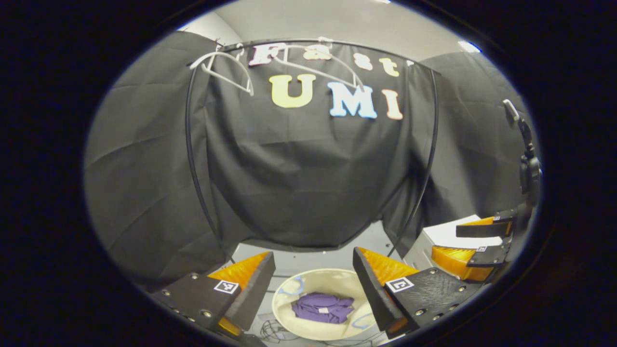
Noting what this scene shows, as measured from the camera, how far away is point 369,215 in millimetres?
1072

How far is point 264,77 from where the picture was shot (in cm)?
87.4

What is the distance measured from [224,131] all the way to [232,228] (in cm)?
84.8

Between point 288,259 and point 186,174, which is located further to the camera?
point 288,259

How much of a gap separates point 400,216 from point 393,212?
0.243 feet

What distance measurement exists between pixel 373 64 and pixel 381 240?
1693 millimetres

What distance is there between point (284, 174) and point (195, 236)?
82.0 centimetres

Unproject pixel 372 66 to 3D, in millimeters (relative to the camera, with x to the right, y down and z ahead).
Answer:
(497, -949, 826)

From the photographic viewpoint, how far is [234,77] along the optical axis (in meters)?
0.871

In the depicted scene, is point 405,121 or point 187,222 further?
point 405,121

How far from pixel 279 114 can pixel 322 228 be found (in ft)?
3.056

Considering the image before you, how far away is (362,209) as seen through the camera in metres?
1.038

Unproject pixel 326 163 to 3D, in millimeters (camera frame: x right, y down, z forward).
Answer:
(108, -76, 915)

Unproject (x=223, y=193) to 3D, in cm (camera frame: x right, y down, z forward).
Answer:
(-61.7, 15.0, 99.7)

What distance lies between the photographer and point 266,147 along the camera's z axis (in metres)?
0.915

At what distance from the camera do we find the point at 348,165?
911mm

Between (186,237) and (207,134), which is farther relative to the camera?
(207,134)

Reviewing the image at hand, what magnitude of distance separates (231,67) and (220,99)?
1.198 ft

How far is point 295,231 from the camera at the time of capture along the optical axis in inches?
43.04

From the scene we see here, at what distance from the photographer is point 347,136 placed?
0.888 meters

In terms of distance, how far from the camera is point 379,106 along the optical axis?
0.883 m
